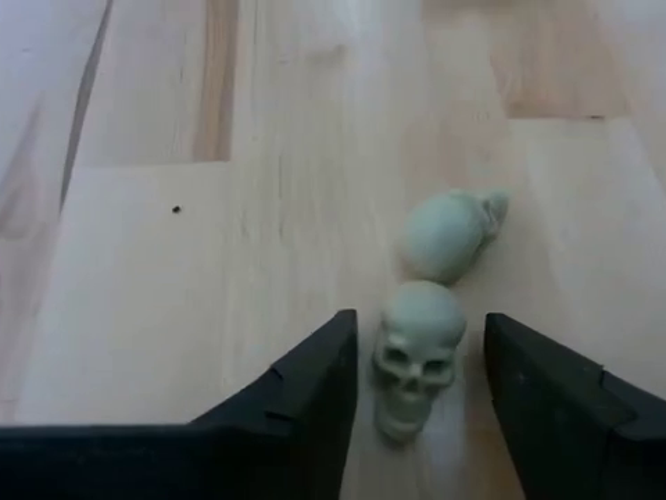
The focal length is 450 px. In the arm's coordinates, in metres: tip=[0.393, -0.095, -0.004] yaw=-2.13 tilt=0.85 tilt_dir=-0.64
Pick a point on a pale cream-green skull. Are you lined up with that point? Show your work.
Pale cream-green skull: pixel (419, 352)
Spot straight below the gripper: (424, 332)
Offset right in the picture: about -0.003 m
Offset up in the picture: about -0.008 m
Picture right, in the arm's axes = (cos(yaw), sin(yaw)) = (cos(-2.13), sin(-2.13)) = (-0.531, -0.848)
Picture up, in the arm's axes = (-sin(yaw), cos(yaw)) = (0.848, -0.531)
Move = offset right * picture right + offset up * picture up = -0.003 * (-0.531, -0.848) + (-0.008) * (0.848, -0.531) = (-0.005, 0.007) m
Goal = tip + move = (0.393, -0.095) + (-0.005, 0.007) = (0.388, -0.088) m
Length of the move = sqrt((-0.005)^2 + 0.007^2) = 0.009 m
Lined up (within 0.02 m)? 0.009 < 0.02, so yes
